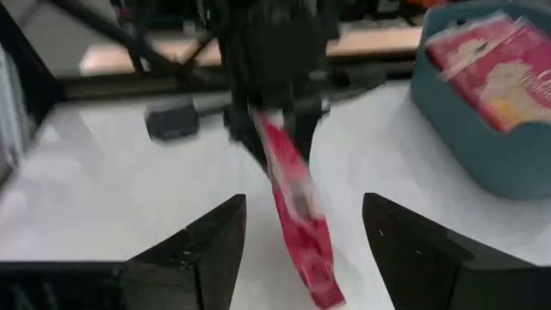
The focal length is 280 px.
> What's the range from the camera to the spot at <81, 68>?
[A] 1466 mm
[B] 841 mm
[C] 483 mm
C
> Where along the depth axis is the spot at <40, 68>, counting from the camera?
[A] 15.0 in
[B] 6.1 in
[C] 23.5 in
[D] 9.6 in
A
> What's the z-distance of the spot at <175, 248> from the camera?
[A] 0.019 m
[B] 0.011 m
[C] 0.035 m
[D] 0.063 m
D
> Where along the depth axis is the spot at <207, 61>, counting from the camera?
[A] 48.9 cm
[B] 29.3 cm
A
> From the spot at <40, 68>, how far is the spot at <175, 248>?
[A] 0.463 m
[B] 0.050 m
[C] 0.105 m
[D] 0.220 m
A
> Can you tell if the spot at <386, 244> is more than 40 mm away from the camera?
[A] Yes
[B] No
A
